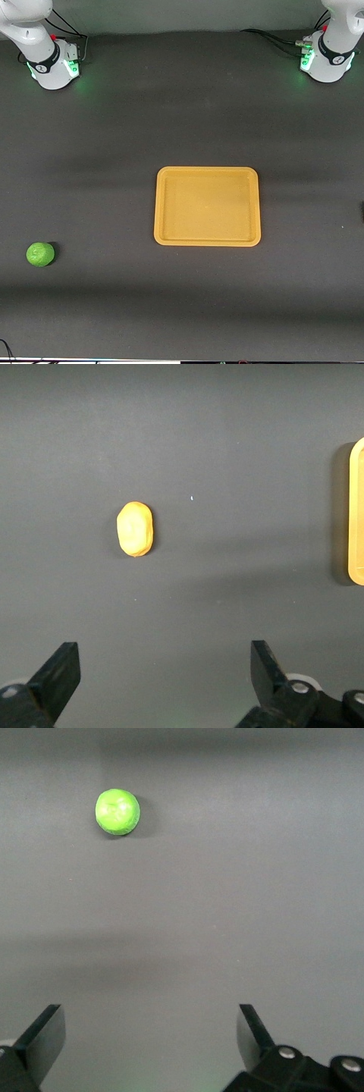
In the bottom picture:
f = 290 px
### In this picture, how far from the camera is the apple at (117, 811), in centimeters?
around 45.9 centimeters

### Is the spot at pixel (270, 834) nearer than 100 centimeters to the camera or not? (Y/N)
Y

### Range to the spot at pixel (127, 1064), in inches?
around 24.9 inches

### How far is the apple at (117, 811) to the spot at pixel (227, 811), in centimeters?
around 20.0 centimeters

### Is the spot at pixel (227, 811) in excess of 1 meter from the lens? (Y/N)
N

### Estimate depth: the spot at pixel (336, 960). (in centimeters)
around 60.1 centimeters

